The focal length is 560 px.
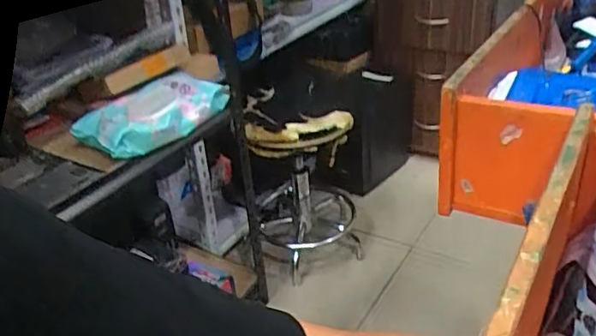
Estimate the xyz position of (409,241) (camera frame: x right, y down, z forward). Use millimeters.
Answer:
(338, 221, 1689)

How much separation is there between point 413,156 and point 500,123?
1.420 m

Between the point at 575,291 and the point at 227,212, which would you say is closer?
the point at 575,291

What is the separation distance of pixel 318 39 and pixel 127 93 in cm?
84.4

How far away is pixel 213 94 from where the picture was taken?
42.22 inches

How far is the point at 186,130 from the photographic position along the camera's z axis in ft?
3.302

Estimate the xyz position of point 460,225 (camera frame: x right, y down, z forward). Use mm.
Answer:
(454, 159, 1563)

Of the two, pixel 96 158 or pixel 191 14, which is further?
pixel 191 14

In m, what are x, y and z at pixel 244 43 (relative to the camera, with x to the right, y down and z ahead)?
(-0.142, -0.331, 1.482)

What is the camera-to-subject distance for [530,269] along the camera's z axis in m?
0.421

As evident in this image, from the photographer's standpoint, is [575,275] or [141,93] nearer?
[575,275]

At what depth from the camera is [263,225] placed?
66.79 inches

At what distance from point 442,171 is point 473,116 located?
0.566ft

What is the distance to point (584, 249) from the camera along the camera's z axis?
60.7 centimetres

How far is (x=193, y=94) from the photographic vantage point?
3.577 feet

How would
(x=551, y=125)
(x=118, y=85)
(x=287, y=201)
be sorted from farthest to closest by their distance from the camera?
(x=287, y=201), (x=118, y=85), (x=551, y=125)

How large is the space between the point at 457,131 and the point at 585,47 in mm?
511

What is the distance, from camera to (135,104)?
3.425ft

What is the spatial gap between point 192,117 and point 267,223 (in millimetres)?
702

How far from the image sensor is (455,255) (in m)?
1.630

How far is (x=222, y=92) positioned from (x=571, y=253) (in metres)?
0.701

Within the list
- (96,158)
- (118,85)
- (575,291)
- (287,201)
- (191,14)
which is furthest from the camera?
(287,201)

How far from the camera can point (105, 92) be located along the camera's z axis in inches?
42.05
